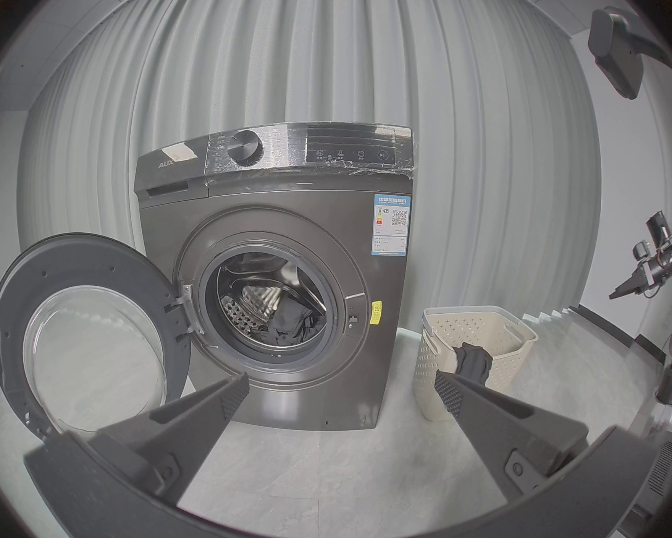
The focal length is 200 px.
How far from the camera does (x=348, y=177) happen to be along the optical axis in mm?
320

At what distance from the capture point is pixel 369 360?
0.441 metres

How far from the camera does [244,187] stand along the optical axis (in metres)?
0.324

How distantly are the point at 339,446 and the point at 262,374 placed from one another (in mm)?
360

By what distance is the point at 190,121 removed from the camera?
2.226 feet

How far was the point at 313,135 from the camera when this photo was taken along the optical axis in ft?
0.991

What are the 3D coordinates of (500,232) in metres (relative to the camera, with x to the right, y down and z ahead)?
(0.903, -0.209, 0.886)

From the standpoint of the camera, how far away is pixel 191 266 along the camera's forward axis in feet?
1.254

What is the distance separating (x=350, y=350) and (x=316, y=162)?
15.49 inches

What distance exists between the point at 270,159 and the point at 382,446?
0.824m

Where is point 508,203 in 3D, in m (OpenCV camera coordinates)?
(0.933, -0.361, 0.836)

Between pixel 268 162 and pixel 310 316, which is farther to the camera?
pixel 310 316

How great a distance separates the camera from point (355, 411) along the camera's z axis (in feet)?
1.655

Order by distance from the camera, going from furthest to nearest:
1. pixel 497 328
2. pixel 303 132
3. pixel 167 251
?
pixel 497 328, pixel 167 251, pixel 303 132

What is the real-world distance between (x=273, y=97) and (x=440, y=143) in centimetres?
78.8

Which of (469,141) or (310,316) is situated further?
(469,141)

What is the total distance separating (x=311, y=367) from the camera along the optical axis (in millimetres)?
451

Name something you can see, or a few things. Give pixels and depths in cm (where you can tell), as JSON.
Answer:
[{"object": "cream laundry basket", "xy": [444, 341]}, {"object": "dark grey garment", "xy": [472, 362], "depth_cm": 41.9}, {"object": "grey washing machine", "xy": [277, 213], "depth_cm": 34.7}]
